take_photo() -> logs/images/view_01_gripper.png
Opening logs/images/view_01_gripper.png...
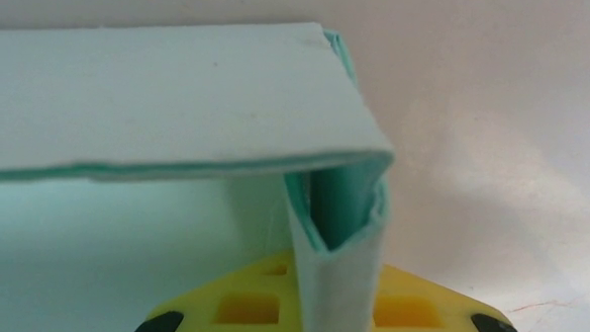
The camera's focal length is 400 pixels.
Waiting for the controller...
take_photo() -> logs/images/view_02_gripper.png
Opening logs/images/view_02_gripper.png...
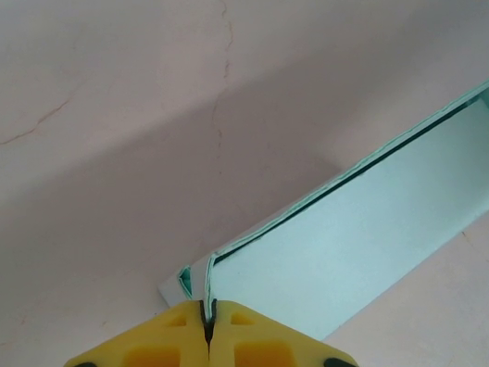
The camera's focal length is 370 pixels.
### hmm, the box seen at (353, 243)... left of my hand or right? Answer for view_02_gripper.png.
Right, judging by the image.

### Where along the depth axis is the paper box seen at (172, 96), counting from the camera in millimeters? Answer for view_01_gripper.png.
Roughly 46 millimeters.

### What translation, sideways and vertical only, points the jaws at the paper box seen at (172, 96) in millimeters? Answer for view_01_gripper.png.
Needs 18 millimeters to the left and 55 millimeters up to point at the paper box seen at (172, 96).

